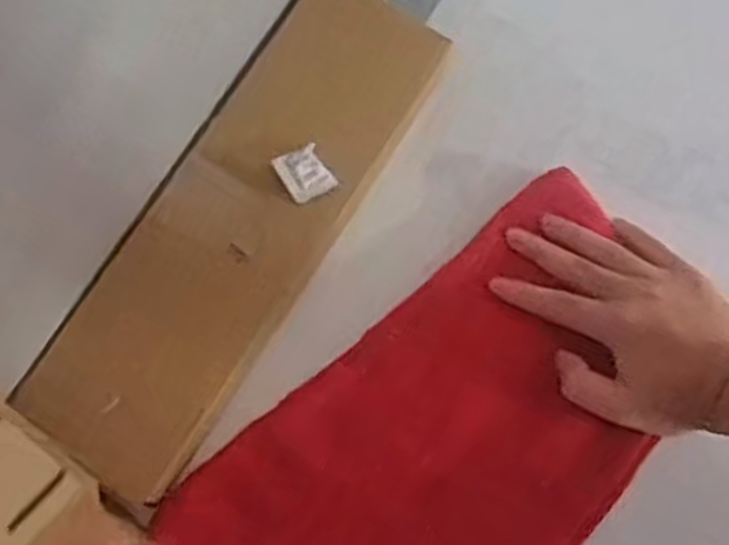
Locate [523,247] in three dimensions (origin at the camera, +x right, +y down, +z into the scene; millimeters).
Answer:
(100, -15, 581)

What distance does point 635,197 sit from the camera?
609 mm

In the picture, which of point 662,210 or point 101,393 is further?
point 662,210

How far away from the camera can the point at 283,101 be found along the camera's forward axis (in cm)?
58.6

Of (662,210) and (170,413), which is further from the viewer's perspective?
(662,210)

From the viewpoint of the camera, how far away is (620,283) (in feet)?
1.829

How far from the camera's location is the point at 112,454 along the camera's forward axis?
52.6 cm

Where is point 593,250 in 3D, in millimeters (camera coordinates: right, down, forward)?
(141, -13, 573)

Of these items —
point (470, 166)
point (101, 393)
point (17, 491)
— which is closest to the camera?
point (17, 491)

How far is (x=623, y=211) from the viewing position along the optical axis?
606 millimetres

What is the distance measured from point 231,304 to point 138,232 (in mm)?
68

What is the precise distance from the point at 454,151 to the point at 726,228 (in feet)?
0.600

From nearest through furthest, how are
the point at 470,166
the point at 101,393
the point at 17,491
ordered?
the point at 17,491
the point at 101,393
the point at 470,166

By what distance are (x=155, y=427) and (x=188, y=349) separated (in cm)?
4.9

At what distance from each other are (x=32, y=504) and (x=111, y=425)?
17.5 cm

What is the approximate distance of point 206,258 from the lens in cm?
54.9

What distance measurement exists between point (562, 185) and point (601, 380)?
13.0 cm

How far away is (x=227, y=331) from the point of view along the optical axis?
0.551 m

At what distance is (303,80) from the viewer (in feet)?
1.925

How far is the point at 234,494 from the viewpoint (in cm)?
53.5

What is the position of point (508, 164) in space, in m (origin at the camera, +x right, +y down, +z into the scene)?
(0.094, -0.070, 0.609)

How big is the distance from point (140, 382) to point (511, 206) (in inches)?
10.01
